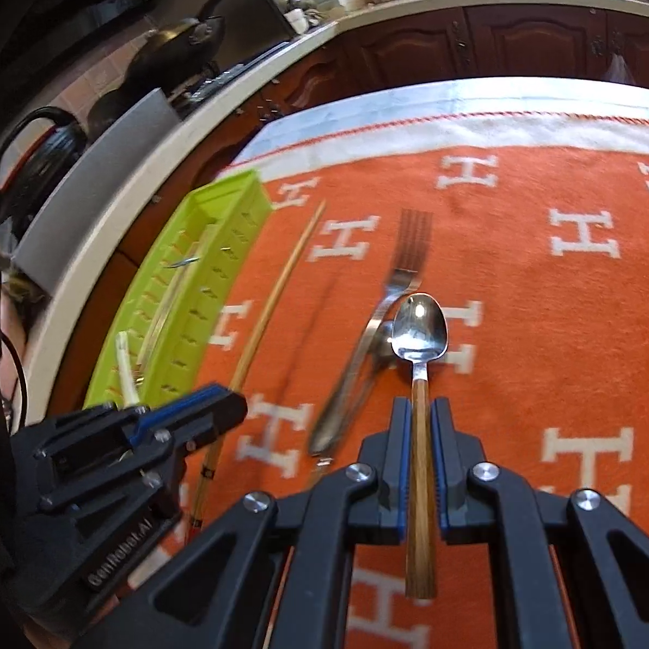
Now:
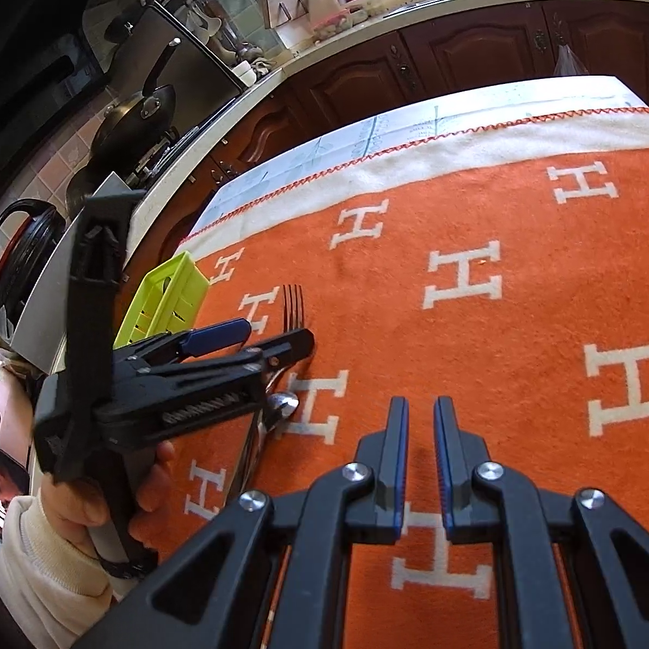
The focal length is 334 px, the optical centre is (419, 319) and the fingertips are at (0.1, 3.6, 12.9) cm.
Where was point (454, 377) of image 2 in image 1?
[588, 317]
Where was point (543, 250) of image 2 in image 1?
[645, 227]
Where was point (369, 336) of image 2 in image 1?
[500, 272]
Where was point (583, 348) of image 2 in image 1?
out of view
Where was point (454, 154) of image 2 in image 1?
[553, 131]
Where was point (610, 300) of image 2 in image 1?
out of view
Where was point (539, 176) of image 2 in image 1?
[632, 168]
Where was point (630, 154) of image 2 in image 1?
out of view
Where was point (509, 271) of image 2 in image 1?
[622, 238]
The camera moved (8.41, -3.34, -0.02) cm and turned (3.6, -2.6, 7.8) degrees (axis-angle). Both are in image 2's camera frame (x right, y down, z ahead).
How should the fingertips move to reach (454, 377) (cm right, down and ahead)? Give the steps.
Match in image 1: (588, 317)
Lens distortion: too large to triangulate
Depth ≈ 16.5 cm
Right of the camera = (x - centre x) · depth / focal length = (454 - 419) · 16.5 / 334 = 1.7 cm
Down from the camera = (y - centre y) · depth / focal length = (377 - 319) · 16.5 / 334 = 2.9 cm
Offset = (right, down, depth) - fingertips = (1.7, 2.9, 16.5) - (0.1, 3.6, 12.9) = (1.6, -0.7, 3.6) cm
If I closed now, would that point be between the fingertips? no
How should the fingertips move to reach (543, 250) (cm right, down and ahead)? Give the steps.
Match in image 1: (645, 227)
Lens distortion: too large to triangulate
Depth ≈ 18.5 cm
Right of the camera ≈ 7.4 cm
Down from the camera ≈ -4.1 cm
Offset = (right, down, depth) - fingertips = (7.4, -4.1, 18.5) - (0.1, 3.6, 12.9) = (7.3, -7.7, 5.6) cm
If I closed now, would that point be between the fingertips? no
